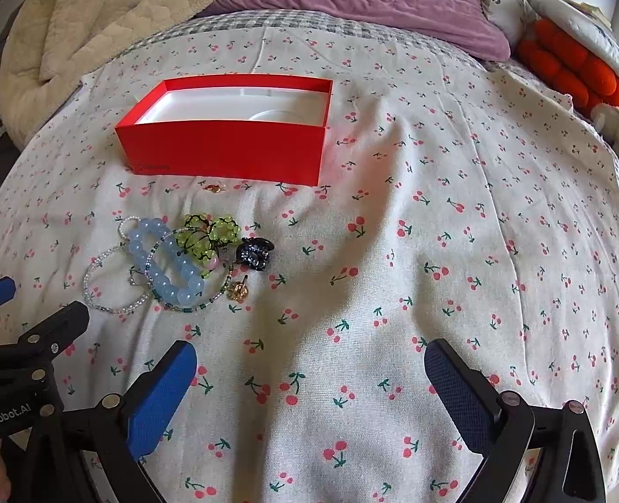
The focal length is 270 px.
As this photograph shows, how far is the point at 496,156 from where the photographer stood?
255 mm

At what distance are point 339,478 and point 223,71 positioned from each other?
0.46 metres

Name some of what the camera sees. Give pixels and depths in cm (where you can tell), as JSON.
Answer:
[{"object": "open red box", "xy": [227, 147], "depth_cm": 18.8}, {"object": "beige blanket", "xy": [111, 9]}, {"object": "dark hair clip", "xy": [254, 253], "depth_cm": 17.5}, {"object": "orange cushion", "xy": [574, 64]}, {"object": "clear bead bracelet", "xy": [109, 282]}, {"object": "light blue bead bracelet", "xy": [164, 263]}]

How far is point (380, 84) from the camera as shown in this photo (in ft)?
0.94

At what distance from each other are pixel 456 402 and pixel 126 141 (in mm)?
277

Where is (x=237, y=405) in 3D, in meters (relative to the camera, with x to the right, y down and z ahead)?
(-0.041, 0.087, 0.134)

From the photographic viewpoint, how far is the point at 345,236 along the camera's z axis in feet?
0.61

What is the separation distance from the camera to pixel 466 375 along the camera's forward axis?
7.4cm

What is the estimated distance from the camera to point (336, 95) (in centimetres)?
28.6

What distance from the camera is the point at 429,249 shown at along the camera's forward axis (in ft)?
0.62

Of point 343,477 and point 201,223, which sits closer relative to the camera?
point 343,477

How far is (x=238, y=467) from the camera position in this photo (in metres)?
0.11

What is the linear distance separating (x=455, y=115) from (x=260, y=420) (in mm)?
373

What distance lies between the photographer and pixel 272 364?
0.481 feet

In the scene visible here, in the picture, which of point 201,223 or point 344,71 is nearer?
point 201,223

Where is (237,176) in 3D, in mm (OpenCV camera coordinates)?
(-59, -62, 213)

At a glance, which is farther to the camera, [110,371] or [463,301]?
[463,301]

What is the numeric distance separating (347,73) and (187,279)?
1.079 feet
